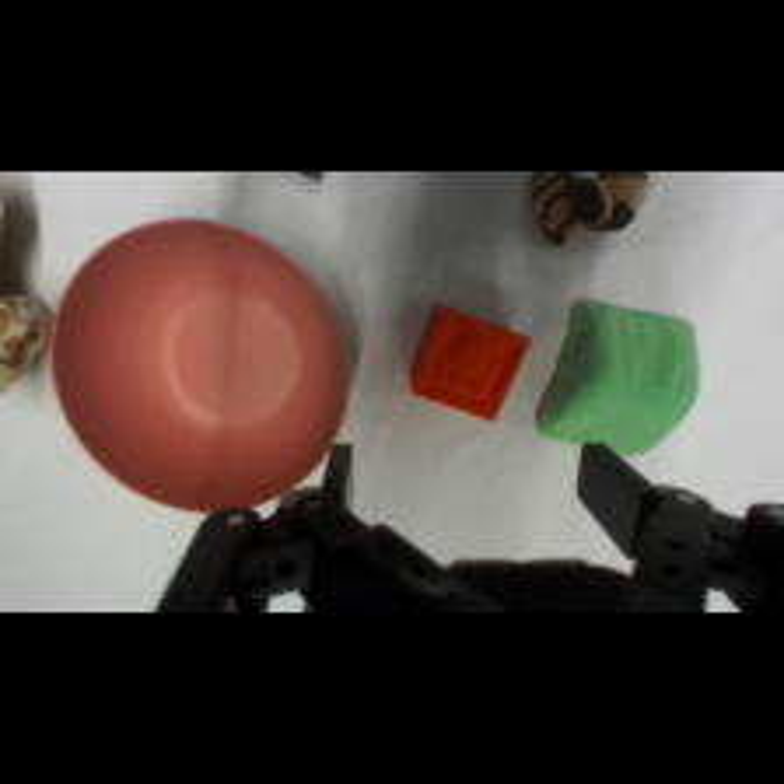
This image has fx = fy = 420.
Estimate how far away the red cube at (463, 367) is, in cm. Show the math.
Actual span ≈ 5.7 cm
Endpoints: (448, 407), (483, 320)
Span in the image = sqrt((483 - 448)^2 + (407 - 320)^2) = 94 px
Depth = focal length * actual span / span in the image = 420 * 5.7 / 94 = 25.5 cm
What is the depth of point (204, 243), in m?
0.251
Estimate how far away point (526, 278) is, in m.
0.289
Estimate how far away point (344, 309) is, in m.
0.297
